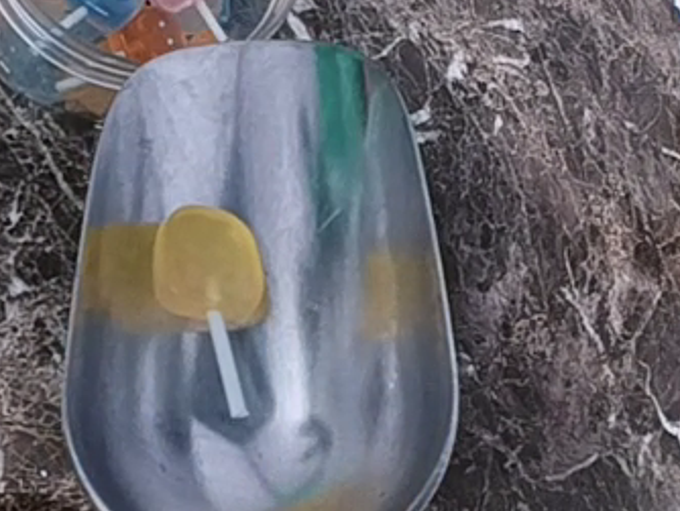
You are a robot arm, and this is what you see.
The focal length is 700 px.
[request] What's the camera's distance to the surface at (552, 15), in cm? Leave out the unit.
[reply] 31.2
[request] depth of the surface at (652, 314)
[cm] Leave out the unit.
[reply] 36.0
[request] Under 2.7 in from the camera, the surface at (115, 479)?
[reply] No.
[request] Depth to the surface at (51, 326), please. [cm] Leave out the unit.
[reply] 19.5
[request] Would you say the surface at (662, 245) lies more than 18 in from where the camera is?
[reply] No.
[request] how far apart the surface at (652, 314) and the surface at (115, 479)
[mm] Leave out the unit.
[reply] 341
